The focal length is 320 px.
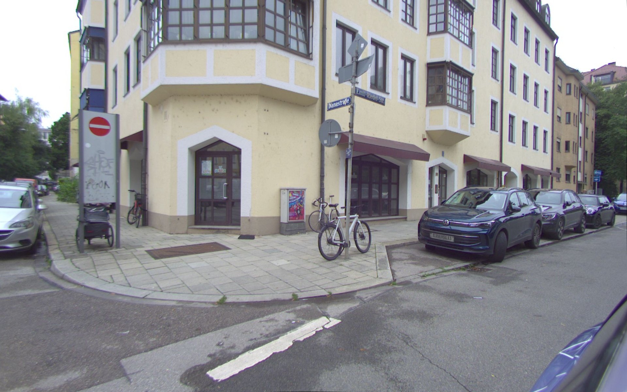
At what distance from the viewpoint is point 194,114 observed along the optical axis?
9224mm

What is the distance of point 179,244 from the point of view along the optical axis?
7742 mm

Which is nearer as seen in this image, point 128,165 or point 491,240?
point 491,240

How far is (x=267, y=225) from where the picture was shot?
9.29 meters

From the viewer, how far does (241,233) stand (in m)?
9.14

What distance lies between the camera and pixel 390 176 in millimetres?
13900

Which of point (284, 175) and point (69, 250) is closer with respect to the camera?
point (69, 250)

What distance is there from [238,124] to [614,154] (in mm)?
58706

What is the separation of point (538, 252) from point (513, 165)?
556 inches

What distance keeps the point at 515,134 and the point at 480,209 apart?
1909cm

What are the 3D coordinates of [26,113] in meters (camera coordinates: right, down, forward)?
(-56.69, -15.27, 65.08)

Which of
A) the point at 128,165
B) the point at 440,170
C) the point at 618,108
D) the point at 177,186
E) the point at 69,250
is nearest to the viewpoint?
the point at 69,250

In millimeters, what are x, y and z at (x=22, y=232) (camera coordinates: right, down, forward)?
(-6036, 819, 6817)

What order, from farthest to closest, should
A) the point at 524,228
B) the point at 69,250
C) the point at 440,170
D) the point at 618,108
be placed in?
the point at 618,108, the point at 440,170, the point at 524,228, the point at 69,250

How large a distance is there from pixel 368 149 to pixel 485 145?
12.1 meters

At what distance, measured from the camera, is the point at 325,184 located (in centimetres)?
1084

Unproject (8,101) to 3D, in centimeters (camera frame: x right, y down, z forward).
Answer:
(-6386, -1865, 6888)

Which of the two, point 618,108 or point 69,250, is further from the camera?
point 618,108

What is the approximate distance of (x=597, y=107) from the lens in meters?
42.2

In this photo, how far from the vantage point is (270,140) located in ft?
30.6

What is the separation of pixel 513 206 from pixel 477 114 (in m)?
12.6

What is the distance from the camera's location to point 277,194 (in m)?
9.51

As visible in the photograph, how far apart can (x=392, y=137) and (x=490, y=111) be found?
10.4m
